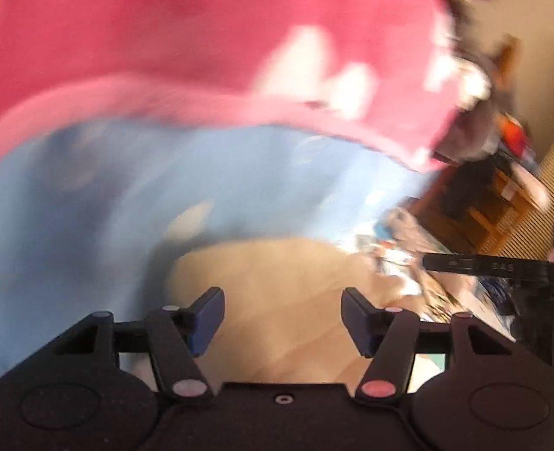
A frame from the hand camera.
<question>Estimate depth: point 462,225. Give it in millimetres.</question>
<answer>1381 millimetres.</answer>
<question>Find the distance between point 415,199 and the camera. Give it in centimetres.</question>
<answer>120.2 centimetres.</answer>
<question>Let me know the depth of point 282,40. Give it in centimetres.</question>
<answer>17.6 centimetres.</answer>
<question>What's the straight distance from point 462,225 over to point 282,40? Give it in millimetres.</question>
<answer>1515 millimetres.</answer>
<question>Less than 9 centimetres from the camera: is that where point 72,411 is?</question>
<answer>Yes.</answer>
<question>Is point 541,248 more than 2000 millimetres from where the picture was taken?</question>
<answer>No.</answer>
